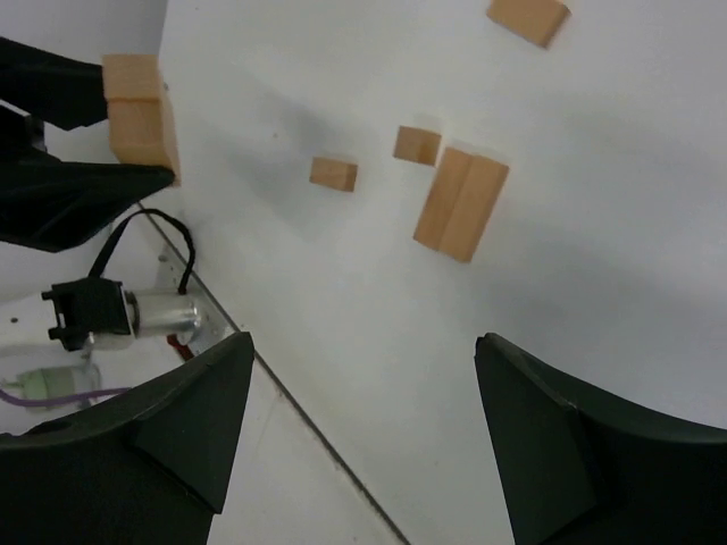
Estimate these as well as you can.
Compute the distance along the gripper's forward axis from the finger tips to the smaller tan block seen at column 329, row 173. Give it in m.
Roughly 0.266 meters.
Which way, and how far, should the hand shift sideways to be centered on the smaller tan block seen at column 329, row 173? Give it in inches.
It's 1.3 inches left.
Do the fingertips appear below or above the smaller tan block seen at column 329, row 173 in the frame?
In the frame, the fingertips are below the smaller tan block seen at column 329, row 173.
